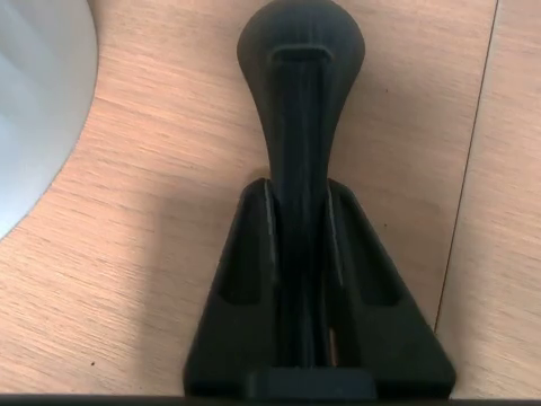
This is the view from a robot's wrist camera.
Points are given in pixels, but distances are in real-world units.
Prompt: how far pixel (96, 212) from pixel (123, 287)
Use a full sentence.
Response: The estimated distance from pixel (123, 287) to pixel (96, 212) is 3.0 cm.

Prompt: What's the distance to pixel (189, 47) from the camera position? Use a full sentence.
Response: Looking through the camera, pixel (189, 47) is about 15.3 cm away.

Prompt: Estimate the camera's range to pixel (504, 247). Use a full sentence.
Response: The estimated depth of pixel (504, 247) from the camera is 13.4 cm.

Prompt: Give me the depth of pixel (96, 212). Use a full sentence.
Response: The range from the camera to pixel (96, 212) is 13.5 cm.

